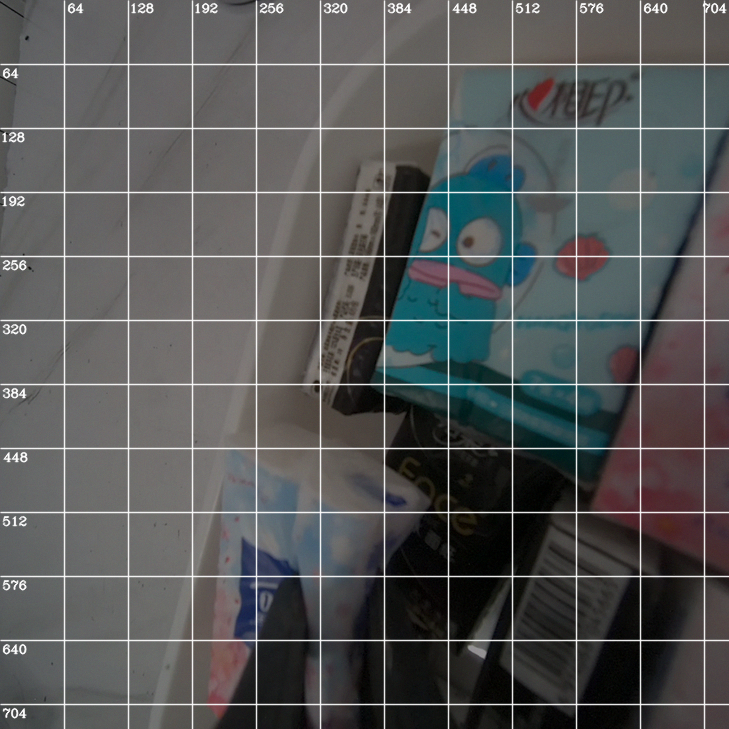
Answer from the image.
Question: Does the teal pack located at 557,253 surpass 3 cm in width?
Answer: yes

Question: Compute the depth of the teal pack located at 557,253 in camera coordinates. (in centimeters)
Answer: 8.0 cm, roughly.

